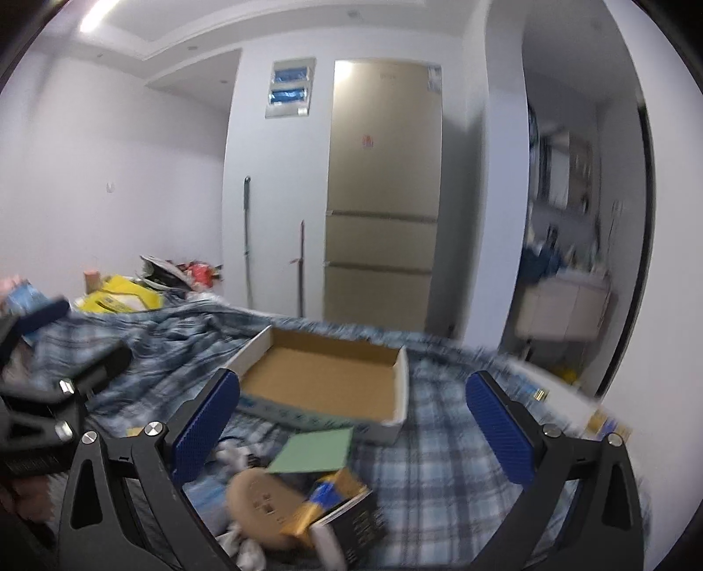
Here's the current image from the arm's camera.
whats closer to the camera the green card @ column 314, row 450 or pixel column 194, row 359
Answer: The green card @ column 314, row 450
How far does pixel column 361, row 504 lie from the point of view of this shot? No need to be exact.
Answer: About 17cm
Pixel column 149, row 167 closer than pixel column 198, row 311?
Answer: No
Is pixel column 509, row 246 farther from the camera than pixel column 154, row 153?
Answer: No
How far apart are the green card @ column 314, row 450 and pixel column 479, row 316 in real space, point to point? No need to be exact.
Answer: About 132cm
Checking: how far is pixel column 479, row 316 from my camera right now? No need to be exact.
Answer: About 133cm
